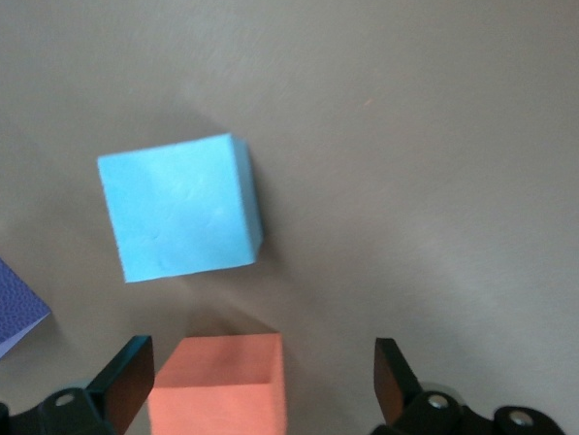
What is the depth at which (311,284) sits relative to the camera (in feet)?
0.758

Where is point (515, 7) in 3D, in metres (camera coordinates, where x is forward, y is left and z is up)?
(0.204, -0.124, 0.115)

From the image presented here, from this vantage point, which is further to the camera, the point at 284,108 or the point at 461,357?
the point at 461,357

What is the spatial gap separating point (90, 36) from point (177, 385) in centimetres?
19.5

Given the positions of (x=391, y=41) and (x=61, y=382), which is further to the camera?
(x=61, y=382)

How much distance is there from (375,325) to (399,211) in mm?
73

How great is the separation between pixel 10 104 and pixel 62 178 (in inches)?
1.98

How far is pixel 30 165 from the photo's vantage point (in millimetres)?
221

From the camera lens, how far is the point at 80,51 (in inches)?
8.28

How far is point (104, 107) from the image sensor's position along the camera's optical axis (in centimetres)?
21.5

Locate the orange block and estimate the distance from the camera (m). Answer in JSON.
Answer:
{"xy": [222, 386], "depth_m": 0.180}

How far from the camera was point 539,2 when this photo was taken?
20.4 cm

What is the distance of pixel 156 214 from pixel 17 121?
12.5cm

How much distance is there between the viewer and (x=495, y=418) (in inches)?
3.84

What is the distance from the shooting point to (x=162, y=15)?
8.14 inches

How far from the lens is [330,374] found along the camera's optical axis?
240 millimetres

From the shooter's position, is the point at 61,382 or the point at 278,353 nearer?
the point at 278,353

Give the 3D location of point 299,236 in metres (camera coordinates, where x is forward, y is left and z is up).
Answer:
(0.226, -0.006, -0.011)
